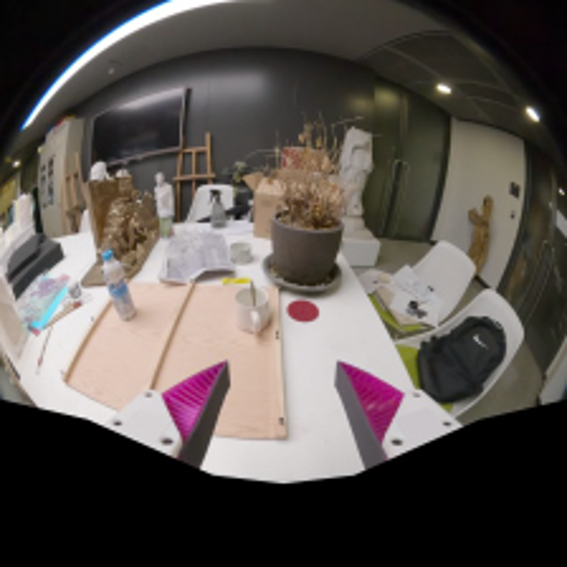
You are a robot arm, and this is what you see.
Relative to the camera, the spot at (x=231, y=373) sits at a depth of 43 cm.
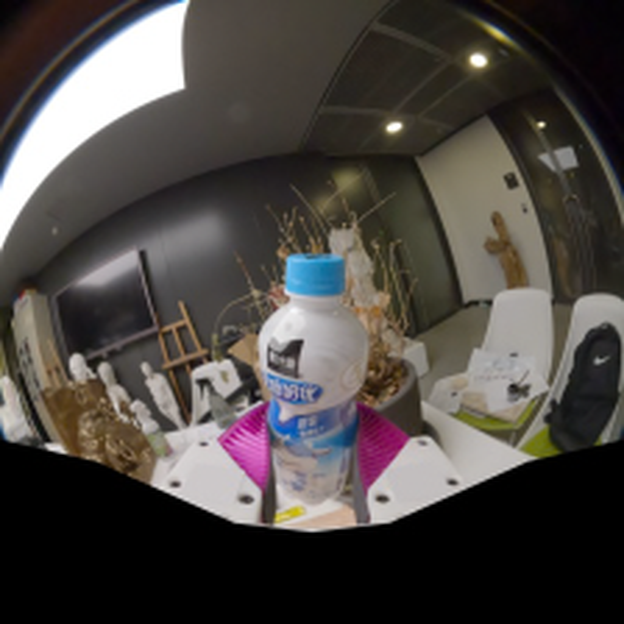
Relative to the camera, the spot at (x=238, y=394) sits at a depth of 155 cm.
